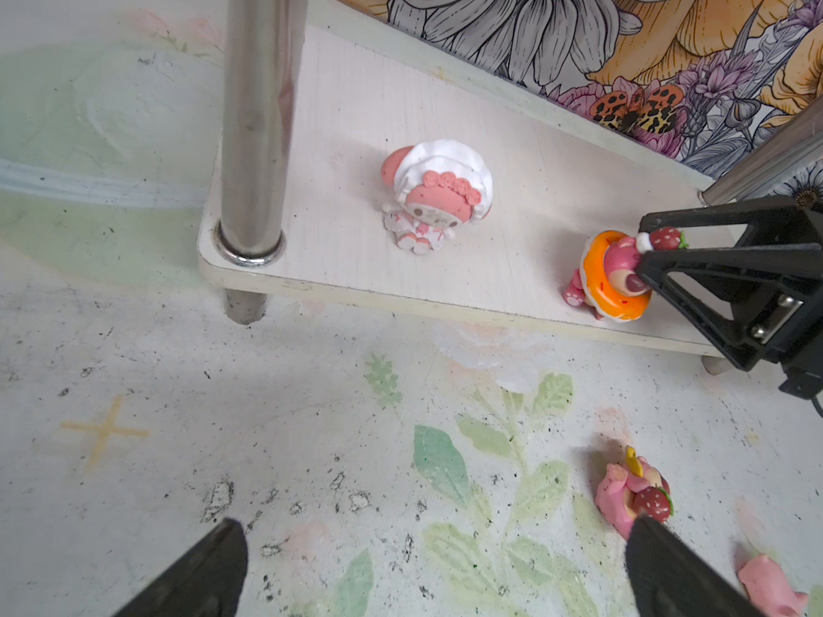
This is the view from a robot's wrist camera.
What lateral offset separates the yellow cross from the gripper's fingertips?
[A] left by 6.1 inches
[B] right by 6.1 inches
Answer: A
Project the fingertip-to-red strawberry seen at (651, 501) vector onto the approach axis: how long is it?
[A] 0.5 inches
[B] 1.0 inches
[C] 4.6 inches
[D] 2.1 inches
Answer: C
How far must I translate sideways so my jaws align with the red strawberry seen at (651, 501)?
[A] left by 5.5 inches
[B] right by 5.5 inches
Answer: B
